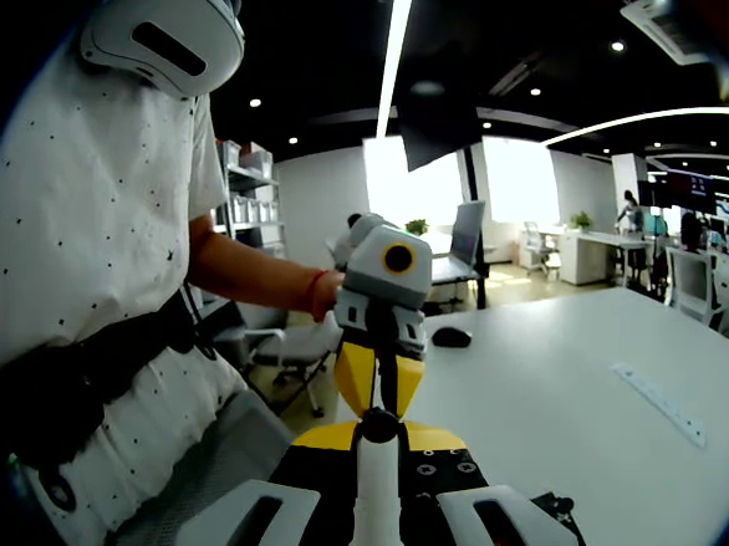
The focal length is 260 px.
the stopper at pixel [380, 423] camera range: 4.3 inches
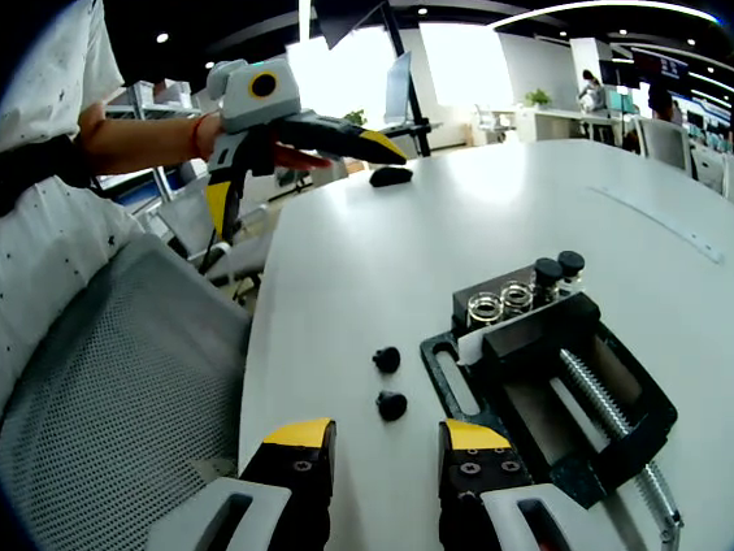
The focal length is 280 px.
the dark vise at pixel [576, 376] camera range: 4.1 inches
